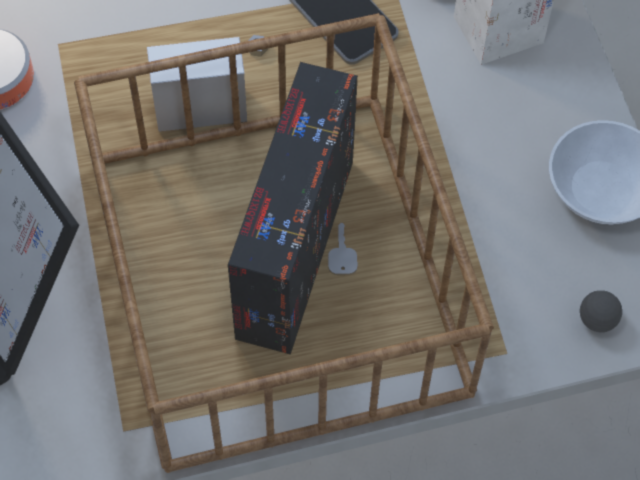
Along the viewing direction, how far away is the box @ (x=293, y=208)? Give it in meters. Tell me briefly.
The depth of the box @ (x=293, y=208) is 1.29 meters.
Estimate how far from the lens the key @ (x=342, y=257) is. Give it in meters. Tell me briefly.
The key @ (x=342, y=257) is at a depth of 1.44 meters.
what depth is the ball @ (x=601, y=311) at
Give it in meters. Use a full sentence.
Relative to the camera, the ball @ (x=601, y=311) sits at a depth of 1.38 meters.
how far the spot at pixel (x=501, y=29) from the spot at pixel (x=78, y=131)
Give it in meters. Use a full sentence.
In the real scene, the spot at pixel (x=501, y=29) and the spot at pixel (x=78, y=131) are separated by 0.44 meters, point to point.
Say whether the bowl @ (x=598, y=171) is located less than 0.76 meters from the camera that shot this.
no
